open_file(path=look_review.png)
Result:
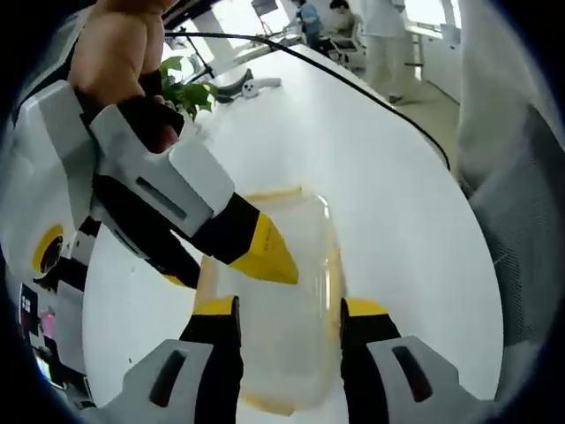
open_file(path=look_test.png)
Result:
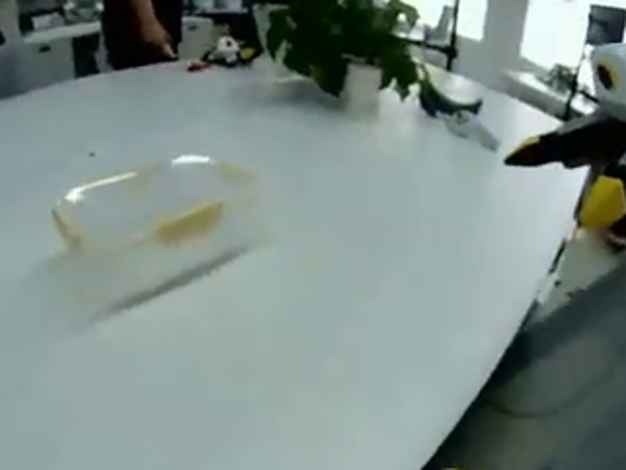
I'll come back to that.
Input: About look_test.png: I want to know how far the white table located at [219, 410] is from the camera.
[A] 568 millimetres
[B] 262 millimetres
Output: [B]
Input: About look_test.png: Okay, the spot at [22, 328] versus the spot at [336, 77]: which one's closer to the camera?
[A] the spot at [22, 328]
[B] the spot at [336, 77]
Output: [A]
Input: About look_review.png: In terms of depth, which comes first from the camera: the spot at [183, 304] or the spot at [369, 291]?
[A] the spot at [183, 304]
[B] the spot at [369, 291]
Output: [B]
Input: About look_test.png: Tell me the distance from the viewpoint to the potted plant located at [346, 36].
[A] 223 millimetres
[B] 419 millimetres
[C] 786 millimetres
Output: [C]
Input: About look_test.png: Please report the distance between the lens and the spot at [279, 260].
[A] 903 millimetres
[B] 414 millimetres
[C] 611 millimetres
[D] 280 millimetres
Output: [B]
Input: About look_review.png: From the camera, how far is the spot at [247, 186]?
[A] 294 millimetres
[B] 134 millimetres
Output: [A]
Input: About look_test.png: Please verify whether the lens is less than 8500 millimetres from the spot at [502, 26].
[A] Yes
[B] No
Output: [A]
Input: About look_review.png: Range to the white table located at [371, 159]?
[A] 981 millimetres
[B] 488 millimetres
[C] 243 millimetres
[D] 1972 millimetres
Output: [C]
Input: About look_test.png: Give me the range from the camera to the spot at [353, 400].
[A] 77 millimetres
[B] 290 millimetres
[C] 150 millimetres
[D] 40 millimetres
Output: [B]
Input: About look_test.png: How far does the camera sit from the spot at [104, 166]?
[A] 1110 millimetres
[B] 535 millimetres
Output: [B]
